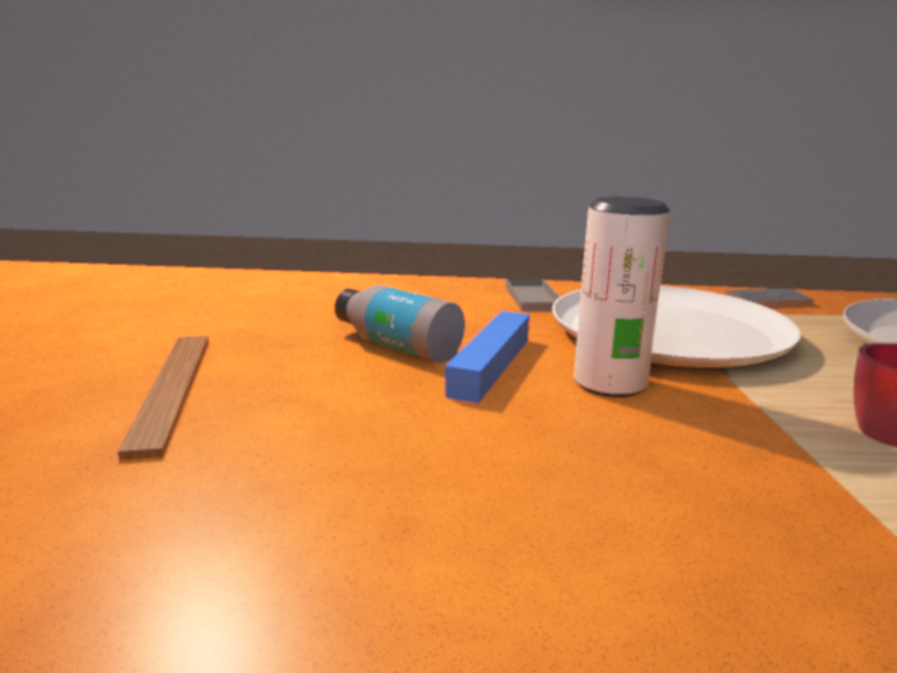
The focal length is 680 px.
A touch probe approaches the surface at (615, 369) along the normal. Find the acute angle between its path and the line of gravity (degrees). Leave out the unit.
90

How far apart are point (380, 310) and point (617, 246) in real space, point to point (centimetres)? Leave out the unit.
19.4

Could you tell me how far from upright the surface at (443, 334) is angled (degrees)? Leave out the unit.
0

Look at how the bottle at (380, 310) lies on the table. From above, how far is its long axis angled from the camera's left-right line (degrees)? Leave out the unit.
38

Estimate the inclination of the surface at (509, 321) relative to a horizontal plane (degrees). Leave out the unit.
0

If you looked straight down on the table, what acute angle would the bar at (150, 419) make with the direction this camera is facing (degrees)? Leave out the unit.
11

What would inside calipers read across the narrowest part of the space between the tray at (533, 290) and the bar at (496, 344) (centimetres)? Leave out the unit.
8.0

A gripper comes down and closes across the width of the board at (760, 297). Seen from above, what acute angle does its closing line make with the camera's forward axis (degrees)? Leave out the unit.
9

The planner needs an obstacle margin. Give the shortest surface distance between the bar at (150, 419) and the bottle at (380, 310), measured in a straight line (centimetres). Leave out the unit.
10.6

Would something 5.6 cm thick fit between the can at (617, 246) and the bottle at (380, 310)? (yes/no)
yes

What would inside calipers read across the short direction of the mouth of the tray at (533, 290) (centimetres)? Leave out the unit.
4.0

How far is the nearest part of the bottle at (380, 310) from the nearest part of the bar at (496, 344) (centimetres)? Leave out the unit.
1.5

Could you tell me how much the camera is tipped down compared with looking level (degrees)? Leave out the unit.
19

